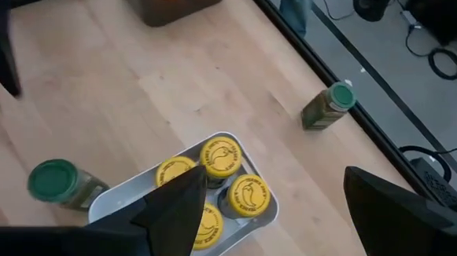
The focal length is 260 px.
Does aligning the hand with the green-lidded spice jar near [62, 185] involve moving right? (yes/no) no
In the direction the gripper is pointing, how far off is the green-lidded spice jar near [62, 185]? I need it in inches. 4.9 in
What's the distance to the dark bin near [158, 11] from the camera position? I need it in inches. 17.3 in
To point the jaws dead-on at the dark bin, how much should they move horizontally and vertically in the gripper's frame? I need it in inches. left by 6.8 in / up by 3.9 in
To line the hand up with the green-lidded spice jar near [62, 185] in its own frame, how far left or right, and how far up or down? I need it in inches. left by 8.0 in / down by 3.3 in
